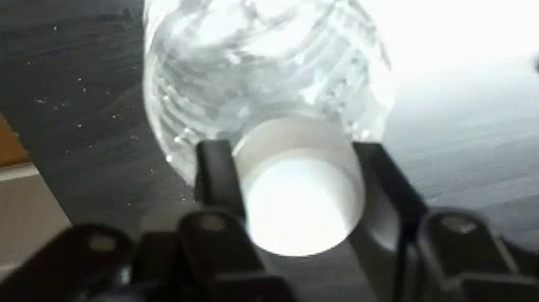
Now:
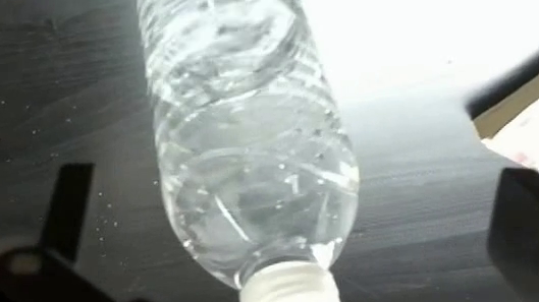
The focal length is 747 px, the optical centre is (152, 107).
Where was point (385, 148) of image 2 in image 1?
[456, 113]
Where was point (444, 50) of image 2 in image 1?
[513, 12]
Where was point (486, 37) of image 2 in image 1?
out of view
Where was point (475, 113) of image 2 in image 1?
out of view
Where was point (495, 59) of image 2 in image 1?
out of view
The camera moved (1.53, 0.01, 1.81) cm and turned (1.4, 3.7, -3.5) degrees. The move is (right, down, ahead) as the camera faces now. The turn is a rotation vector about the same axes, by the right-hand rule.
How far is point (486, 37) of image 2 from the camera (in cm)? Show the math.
Match in image 1: out of view, so can't triangulate
Depth by eye: about 40.4 cm
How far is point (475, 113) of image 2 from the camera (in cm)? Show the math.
Match in image 1: out of view, so can't triangulate
Depth by eye: about 45.4 cm
